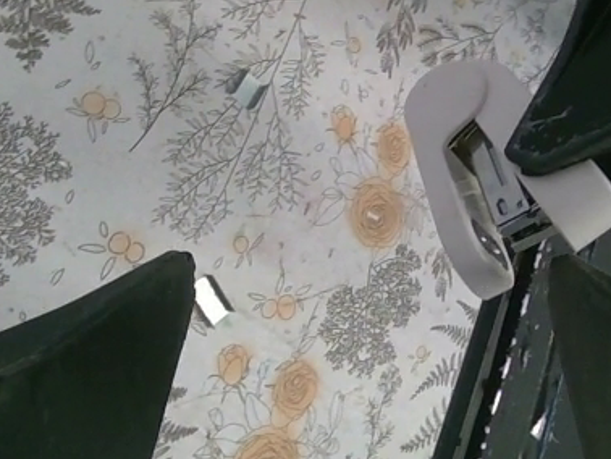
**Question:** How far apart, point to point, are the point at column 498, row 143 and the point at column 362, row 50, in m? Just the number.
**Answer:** 0.223

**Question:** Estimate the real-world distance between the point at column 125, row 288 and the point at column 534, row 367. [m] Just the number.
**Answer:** 0.392

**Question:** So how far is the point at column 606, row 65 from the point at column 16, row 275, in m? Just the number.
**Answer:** 0.230

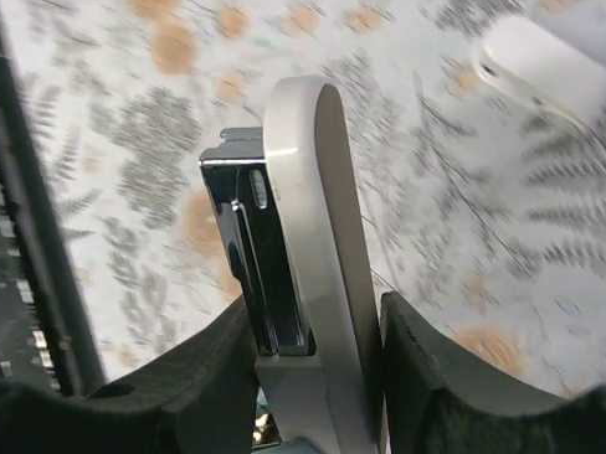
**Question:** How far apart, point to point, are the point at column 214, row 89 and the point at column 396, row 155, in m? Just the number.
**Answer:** 0.115

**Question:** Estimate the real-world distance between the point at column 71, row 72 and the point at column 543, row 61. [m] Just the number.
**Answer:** 0.277

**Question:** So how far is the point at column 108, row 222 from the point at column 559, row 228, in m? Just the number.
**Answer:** 0.267

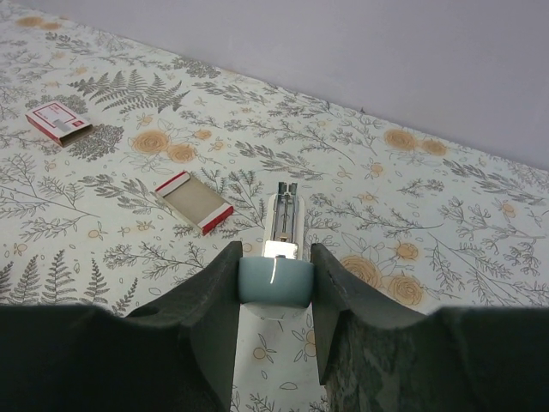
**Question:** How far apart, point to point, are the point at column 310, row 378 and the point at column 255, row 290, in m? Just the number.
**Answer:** 0.140

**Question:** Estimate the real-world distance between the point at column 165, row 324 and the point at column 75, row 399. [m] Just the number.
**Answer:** 0.027

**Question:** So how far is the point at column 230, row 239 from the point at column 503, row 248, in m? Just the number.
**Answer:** 0.253

